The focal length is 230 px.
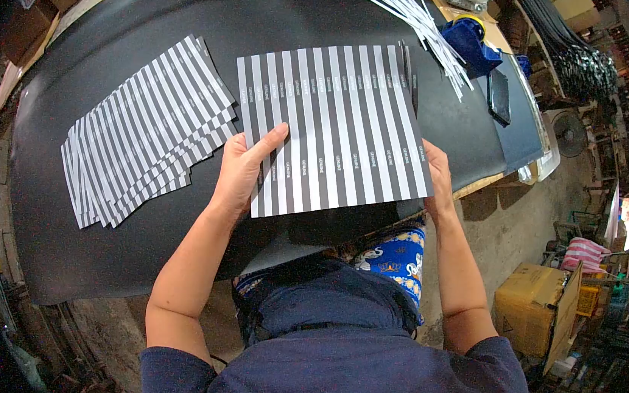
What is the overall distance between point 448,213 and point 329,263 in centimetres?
24.8

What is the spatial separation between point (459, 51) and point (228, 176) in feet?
1.865

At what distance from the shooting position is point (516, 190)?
1378 mm

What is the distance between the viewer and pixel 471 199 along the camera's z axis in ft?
4.184

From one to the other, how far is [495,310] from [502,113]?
1711mm

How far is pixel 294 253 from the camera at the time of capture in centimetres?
34.8

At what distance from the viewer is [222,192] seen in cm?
25.4

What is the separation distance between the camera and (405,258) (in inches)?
18.49

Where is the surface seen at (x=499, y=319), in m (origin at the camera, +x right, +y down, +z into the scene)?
(1.481, 1.040, 1.233)

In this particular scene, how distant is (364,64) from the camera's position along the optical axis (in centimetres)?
25.1

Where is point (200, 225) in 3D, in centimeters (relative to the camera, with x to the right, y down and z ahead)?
(-13.9, 3.7, 25.8)

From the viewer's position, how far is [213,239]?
26.3 cm

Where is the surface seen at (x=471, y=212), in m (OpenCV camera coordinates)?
(1.019, 0.116, 1.260)

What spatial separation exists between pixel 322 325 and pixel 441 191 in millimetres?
258

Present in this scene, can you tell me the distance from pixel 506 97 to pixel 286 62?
1.846ft

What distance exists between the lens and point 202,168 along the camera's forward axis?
32.9 cm

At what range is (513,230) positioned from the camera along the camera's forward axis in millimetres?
1331

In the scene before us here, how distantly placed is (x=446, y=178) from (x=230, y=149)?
276 mm
